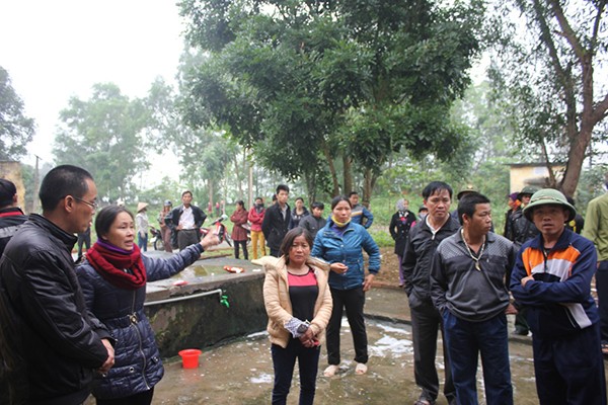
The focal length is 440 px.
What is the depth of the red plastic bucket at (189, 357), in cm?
454.7
